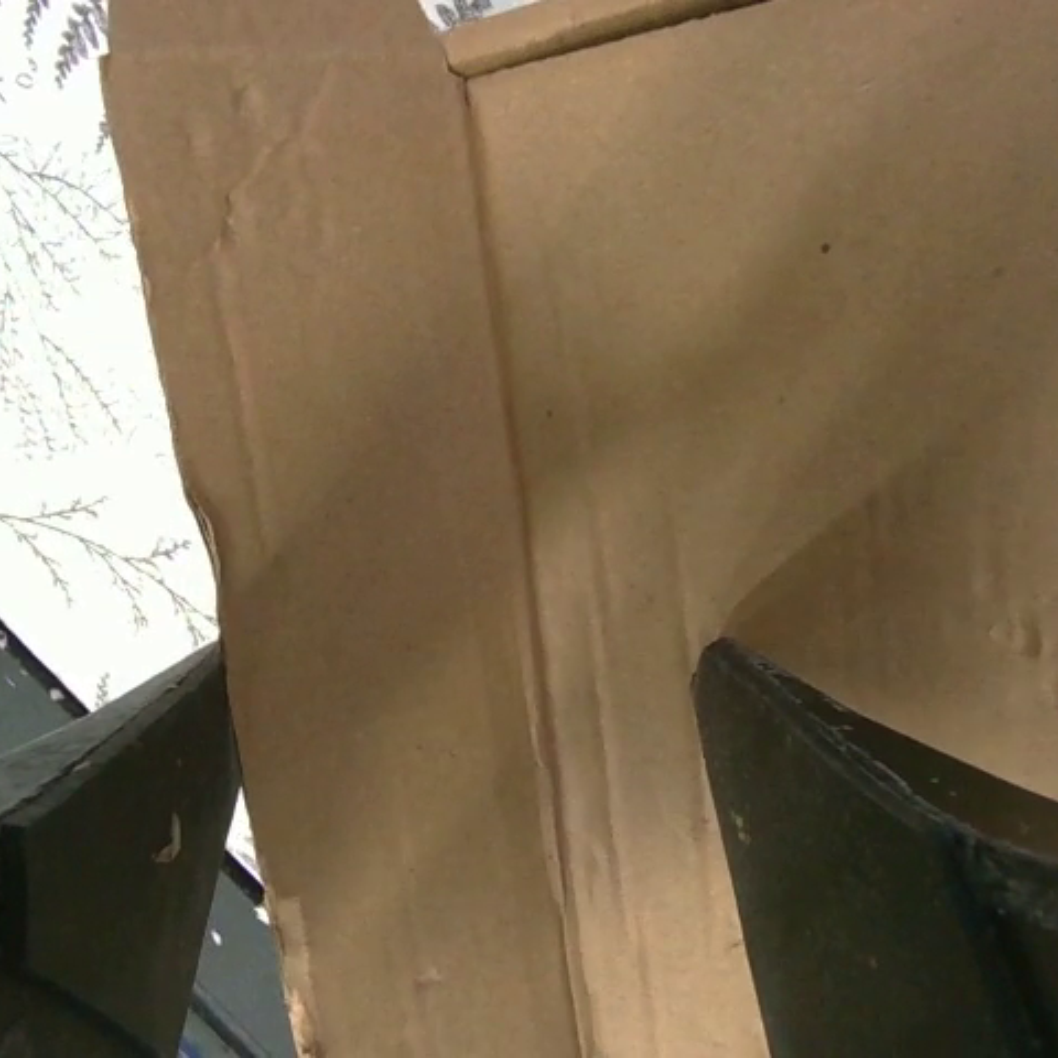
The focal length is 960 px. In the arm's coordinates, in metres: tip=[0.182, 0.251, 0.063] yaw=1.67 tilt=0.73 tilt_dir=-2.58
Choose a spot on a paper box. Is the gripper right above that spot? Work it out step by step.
Paper box: at (770, 331)
Where the gripper would land: (473, 657)
Error right in the image ≈ 0.040 m
Error up in the image ≈ 0.049 m
Image right, in the arm's axes = (cos(yaw), sin(yaw)) = (cos(1.67), sin(1.67)) = (-0.099, 0.995)
Image up, in the arm's axes = (-sin(yaw), cos(yaw)) = (-0.995, -0.099)
Move = error right × image right + error up × image up = 0.040 × (-0.099, 0.995) + 0.049 × (-0.995, -0.099) = (-0.053, 0.035) m
Target = tip + move = (0.182, 0.251) + (-0.053, 0.035) = (0.129, 0.286) m
Distance to move = √((-0.053)² + 0.035²) = 0.064 m
Lined up (within 0.02 m)? 0.064 ≥ 0.02, so no
